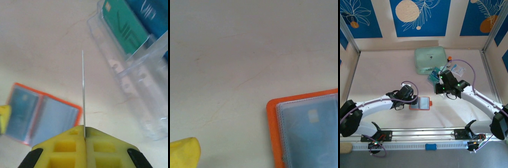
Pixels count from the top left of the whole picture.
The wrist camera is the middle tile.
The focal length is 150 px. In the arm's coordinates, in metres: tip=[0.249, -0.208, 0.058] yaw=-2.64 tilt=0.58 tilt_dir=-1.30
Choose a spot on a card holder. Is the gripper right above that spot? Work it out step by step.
Card holder: pixel (311, 138)
Spot straight below the gripper: (266, 133)
Gap right in the picture: about 0.041 m
Gap up in the picture: about -0.005 m
Picture right, in the arm's axes = (cos(yaw), sin(yaw)) = (cos(-2.64), sin(-2.64)) = (-0.877, -0.481)
Picture up, in the arm's axes = (-sin(yaw), cos(yaw)) = (0.481, -0.877)
Move = gap right * picture right + gap up * picture up = 0.041 * (-0.877, -0.481) + (-0.005) * (0.481, -0.877) = (-0.038, -0.015) m
Goal = tip + move = (0.249, -0.208) + (-0.038, -0.015) = (0.211, -0.223) m
Length of the move = sqrt((-0.038)^2 + (-0.015)^2) = 0.041 m
Lined up (within 0.02 m)? 0.041 >= 0.02, so no
